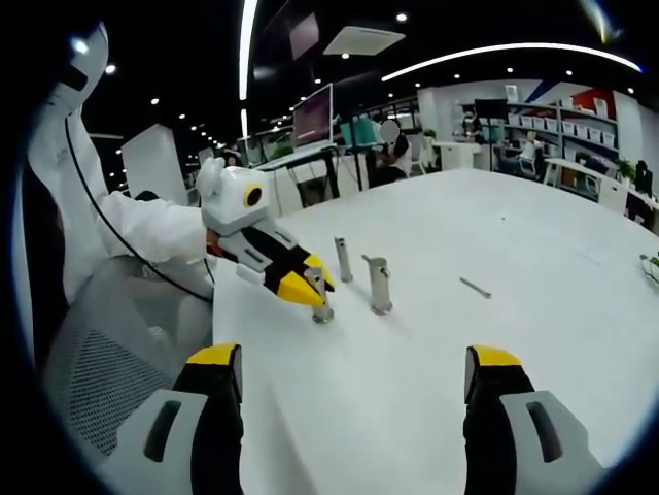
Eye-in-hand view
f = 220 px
**Say whether the surface at (352, 188) is located less than 100cm from the camera that shot this. Yes or no?**
No

**Of the surface at (282, 179) and the surface at (331, 356), is the latter farther from the camera? Yes or no?**
No

**Is the surface at (421, 380) nearer the camera than the surface at (250, 290) is? Yes or no?**
Yes

**Give the depth of the surface at (303, 290) relative to the camera. [centimetres]**
21.3

**Find the real distance, not the image one, between the surface at (421, 380) and the surface at (303, 290). [centimetres]**
14.2

**what is distance of the surface at (175, 250) to the camera
[centimetres]**
22.8

**Measure the straight-line distance from the surface at (282, 179) to the surface at (352, 188). [centimetres]**
112.1

